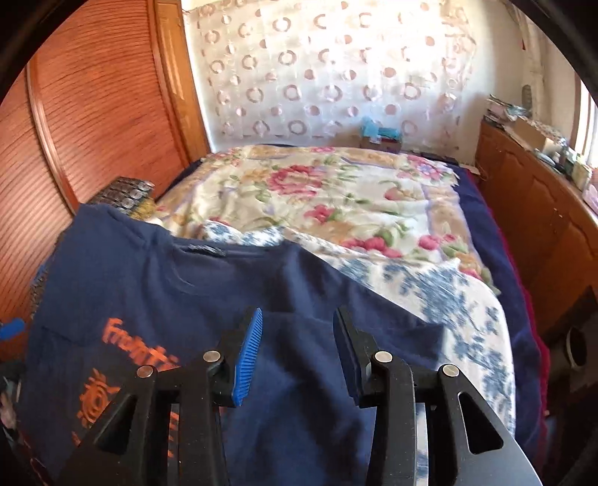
Input: Locate a blue-and-white floral cloth and estimate the distance from the camera (m). If something is missing from the image, reply can't see it.
Output: column 449, row 299, 0.168 m
Input: Please compare the spot at column 328, row 162 and the spot at column 274, row 257 and say which is nearer to the camera.
Output: The spot at column 274, row 257 is closest.
Input: Can the camera see the floral blanket right now?
Output: yes
